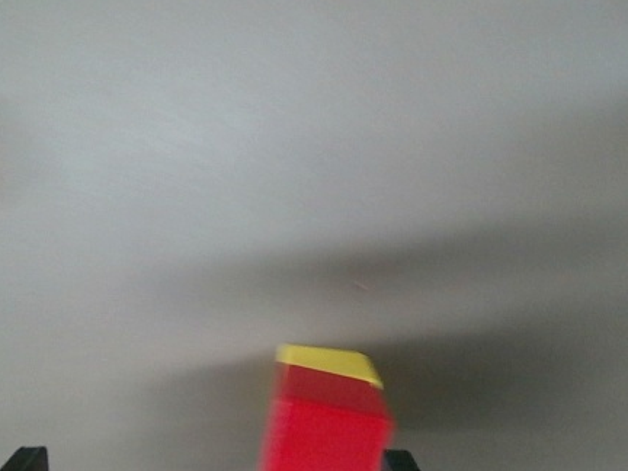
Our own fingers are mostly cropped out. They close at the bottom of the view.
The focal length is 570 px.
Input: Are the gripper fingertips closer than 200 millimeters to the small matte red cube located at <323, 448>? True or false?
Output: True
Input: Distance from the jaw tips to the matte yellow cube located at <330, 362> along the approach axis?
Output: 141 millimeters
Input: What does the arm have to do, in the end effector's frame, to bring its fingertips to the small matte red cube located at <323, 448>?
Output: Right 41 millimeters, down 29 millimeters, forward 72 millimeters
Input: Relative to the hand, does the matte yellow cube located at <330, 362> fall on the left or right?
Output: Right
